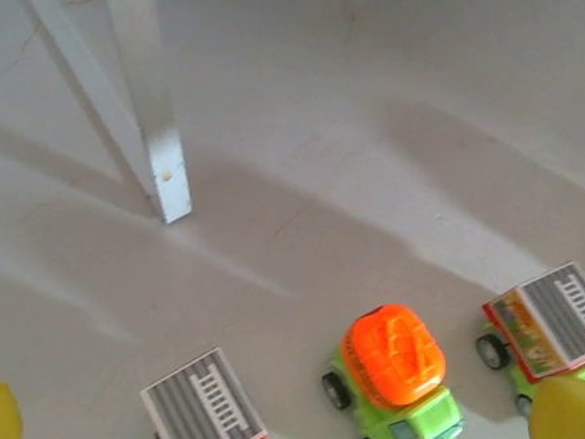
Question: what depth is the spot at pixel (513, 363) at
Answer: Looks like 188 millimetres.

Question: Please report the distance between the lens and the spot at pixel (551, 407).
Answer: Estimated at 91 millimetres.

Question: From this vantage point, how far off is the spot at pixel (111, 285)?
Answer: I'd estimate 196 millimetres.

Question: Of the spot at pixel (317, 273) and the spot at pixel (380, 319), which is a longer way from the camera?
Answer: That would be the spot at pixel (317, 273).

Question: In terms of distance from the camera, does the spot at pixel (1, 411) exceed the spot at pixel (376, 213)? Write 1 for yes and 0 for no.
Answer: 0

